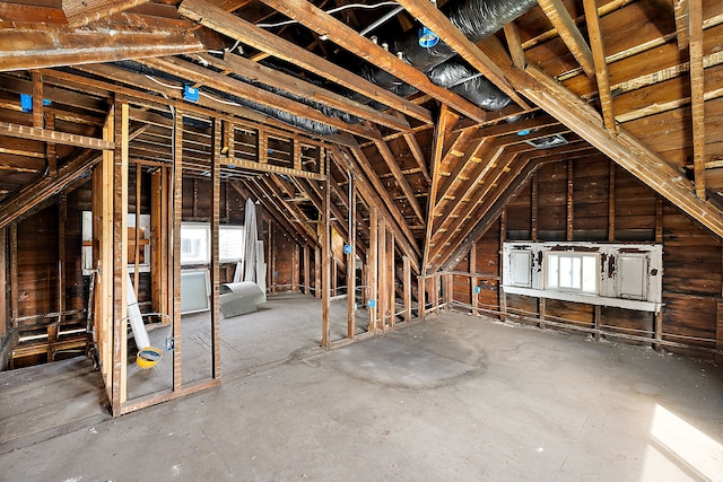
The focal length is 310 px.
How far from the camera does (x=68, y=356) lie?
187 inches

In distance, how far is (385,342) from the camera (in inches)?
170

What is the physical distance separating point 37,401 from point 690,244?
7020mm

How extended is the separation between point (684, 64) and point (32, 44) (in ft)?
9.68

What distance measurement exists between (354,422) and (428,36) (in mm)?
2736

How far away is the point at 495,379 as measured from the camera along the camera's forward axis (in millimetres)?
3213

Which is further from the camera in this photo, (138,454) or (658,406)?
(658,406)

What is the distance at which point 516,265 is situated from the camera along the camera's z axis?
5.13 m

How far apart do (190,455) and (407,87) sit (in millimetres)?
3160

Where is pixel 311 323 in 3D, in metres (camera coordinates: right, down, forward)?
(-0.83, 1.36, 5.15)

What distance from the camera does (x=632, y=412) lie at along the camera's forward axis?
103 inches

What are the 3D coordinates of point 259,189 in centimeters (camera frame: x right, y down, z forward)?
(-215, -109, 659)

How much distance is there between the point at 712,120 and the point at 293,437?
349 centimetres

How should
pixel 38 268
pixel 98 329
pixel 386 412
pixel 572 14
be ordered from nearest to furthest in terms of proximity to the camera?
pixel 572 14, pixel 386 412, pixel 98 329, pixel 38 268

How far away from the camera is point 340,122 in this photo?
3.12 meters

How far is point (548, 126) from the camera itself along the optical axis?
11.2 feet

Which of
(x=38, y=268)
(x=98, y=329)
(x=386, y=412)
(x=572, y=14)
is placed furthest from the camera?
(x=38, y=268)

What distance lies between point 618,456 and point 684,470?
13.3 inches

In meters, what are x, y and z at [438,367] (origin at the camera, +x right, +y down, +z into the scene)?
(0.87, 1.42, 3.51)

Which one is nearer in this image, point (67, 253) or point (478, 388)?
point (478, 388)

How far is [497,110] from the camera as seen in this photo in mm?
2996

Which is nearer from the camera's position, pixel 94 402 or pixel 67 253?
pixel 94 402

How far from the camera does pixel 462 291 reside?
234 inches
